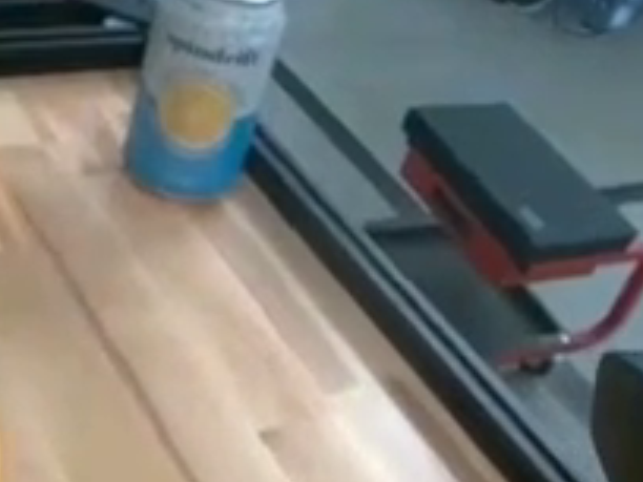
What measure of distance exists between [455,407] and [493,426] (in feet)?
0.07

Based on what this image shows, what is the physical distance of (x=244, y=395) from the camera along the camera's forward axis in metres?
0.46

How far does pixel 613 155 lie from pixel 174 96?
2.39 meters

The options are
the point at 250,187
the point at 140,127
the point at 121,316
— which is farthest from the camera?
the point at 250,187

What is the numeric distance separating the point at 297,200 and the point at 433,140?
1.24 meters

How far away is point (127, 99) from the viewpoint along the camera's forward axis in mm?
619

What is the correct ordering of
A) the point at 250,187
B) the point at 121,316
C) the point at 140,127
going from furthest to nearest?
the point at 250,187 > the point at 140,127 > the point at 121,316

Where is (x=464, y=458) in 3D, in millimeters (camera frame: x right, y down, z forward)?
(62, 97, 469)

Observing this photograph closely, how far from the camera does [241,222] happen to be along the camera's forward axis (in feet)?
1.82

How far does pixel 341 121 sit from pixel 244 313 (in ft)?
6.61

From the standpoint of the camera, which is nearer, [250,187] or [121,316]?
[121,316]

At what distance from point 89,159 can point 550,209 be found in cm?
123.8

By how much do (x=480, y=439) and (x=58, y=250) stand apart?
21.8 cm

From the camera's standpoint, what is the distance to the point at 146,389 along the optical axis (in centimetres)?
44.0

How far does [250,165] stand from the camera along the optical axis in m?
0.59

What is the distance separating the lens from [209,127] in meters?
0.52

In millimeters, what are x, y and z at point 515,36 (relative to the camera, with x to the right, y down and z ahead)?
(575, -622, 3199)

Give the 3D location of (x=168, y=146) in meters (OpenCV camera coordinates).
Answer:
(-0.081, -0.049, 0.529)

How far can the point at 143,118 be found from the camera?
0.53m

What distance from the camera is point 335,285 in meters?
0.54

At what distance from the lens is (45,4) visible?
2.122ft

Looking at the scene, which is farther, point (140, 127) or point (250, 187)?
point (250, 187)
